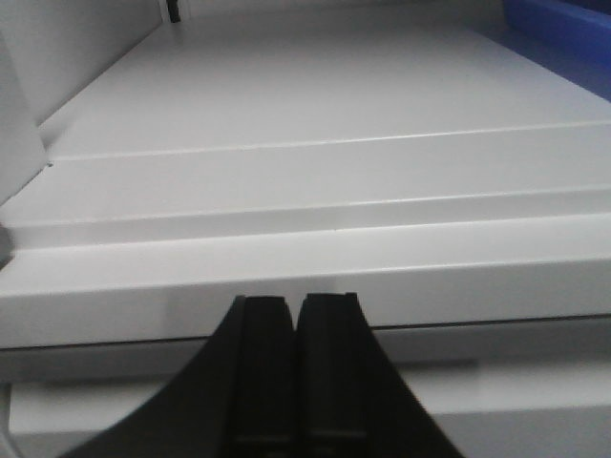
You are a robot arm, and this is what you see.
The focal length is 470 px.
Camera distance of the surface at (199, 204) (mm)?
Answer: Somewhere near 179 millimetres.
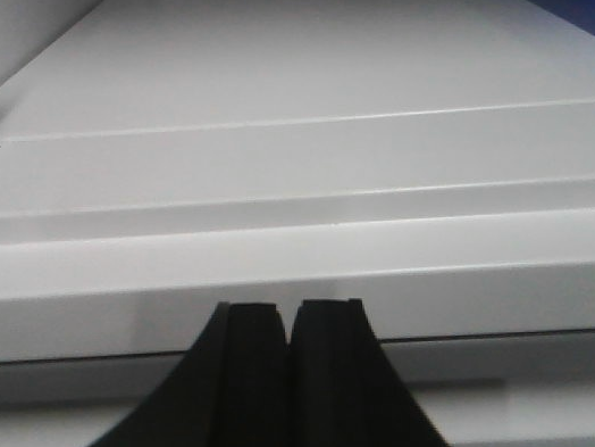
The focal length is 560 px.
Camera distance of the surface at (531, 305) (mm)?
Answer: Somewhere near 159 millimetres.
